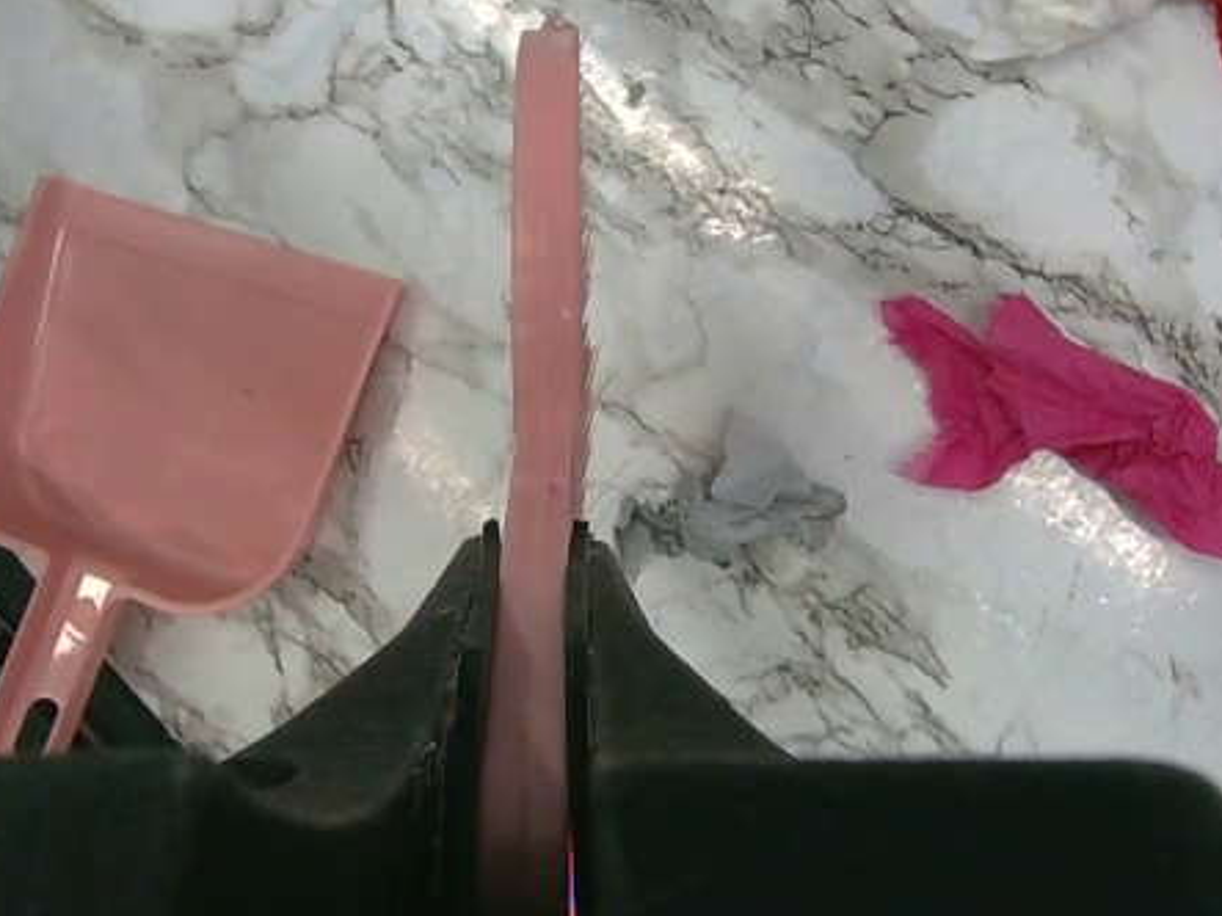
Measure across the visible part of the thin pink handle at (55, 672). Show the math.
Physical size: about 2.9 cm
Endpoints: (8, 653), (92, 688)
Apparent size = sqrt((92 - 8)^2 + (688 - 653)^2) = 91 px
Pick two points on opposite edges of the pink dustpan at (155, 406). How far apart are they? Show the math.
Physical size: about 17.6 cm
Endpoints: (45, 715), (220, 229)
Apparent size = sqrt((220 - 45)^2 + (715 - 229)^2) = 517 px
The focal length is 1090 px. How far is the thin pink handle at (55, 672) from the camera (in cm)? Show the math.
Depth = focal length * physical size / apparent size = 1090 * 2.9 / 91 = 34.7 cm
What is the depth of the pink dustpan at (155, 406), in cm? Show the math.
Depth = focal length * physical size / apparent size = 1090 * 17.6 / 517 = 37.1 cm
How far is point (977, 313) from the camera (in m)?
0.326
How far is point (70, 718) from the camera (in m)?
0.356
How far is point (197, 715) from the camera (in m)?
0.383
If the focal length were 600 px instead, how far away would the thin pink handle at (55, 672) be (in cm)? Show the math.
Depth = focal length * physical size / apparent size = 600 * 2.9 / 91 = 19.1 cm
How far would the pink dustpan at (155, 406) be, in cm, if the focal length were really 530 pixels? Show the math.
Depth = focal length * physical size / apparent size = 530 * 17.6 / 517 = 18.0 cm
